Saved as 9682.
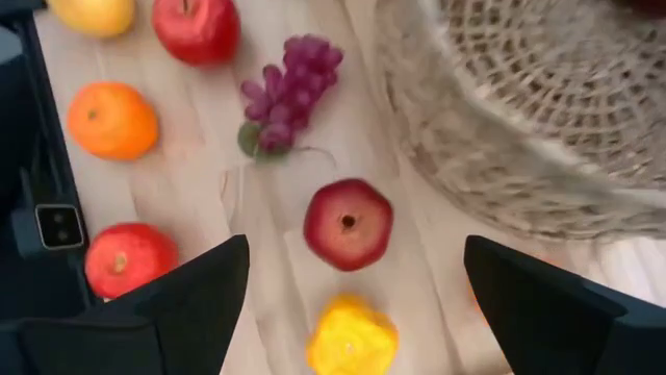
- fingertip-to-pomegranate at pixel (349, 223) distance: 16.5 centimeters
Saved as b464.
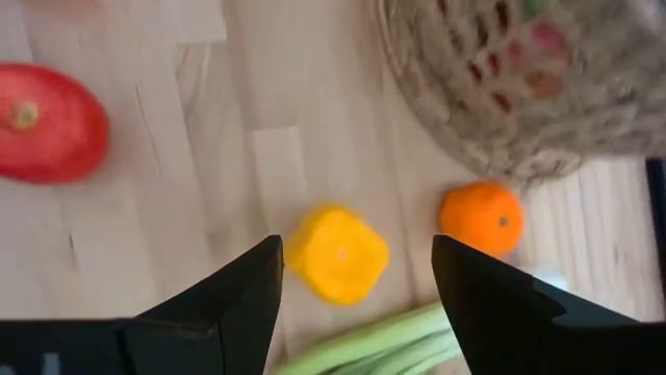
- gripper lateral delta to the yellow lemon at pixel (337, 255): 0.7 centimeters to the left
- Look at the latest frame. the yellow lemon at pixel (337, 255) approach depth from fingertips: 11.3 centimeters
